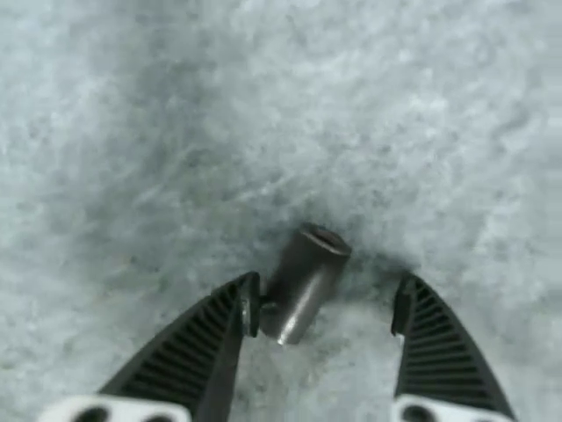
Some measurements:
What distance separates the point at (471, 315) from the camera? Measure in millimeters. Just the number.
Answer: 107
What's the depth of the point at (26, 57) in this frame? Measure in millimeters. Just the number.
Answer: 135
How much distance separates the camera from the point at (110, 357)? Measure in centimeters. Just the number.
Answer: 13.9
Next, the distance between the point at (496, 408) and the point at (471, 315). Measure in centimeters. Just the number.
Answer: 3.5
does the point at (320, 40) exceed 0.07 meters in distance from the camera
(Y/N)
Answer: Y
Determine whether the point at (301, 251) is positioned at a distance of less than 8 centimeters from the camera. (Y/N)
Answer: N
